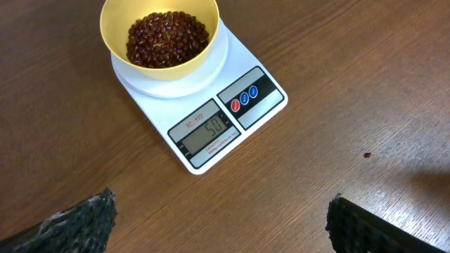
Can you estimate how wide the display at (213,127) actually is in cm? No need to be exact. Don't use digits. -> Two centimetres
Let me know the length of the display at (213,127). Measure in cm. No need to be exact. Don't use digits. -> Five centimetres
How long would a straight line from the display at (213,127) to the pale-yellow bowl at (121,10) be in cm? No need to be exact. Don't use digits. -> Sixteen centimetres
